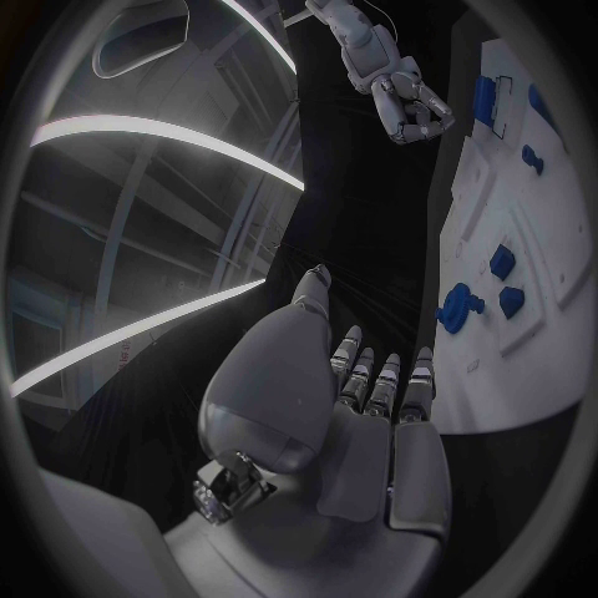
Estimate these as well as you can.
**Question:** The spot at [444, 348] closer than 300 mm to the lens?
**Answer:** Yes

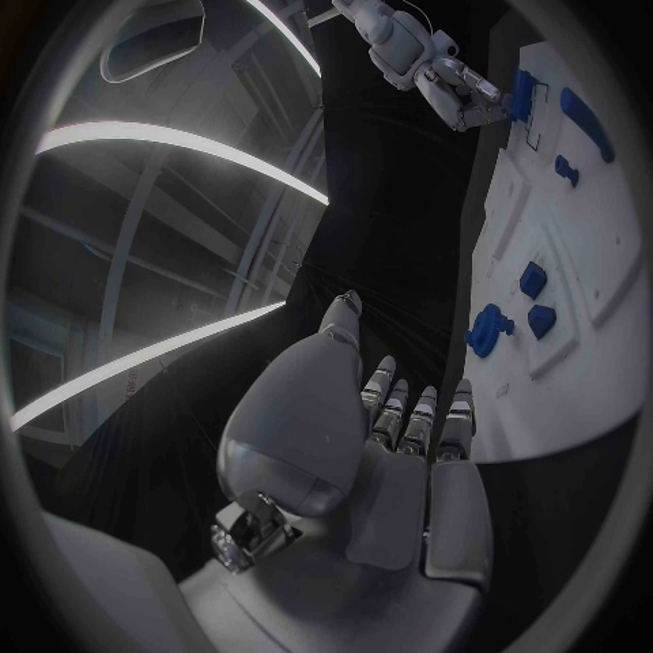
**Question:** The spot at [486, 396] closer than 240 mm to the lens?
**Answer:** Yes

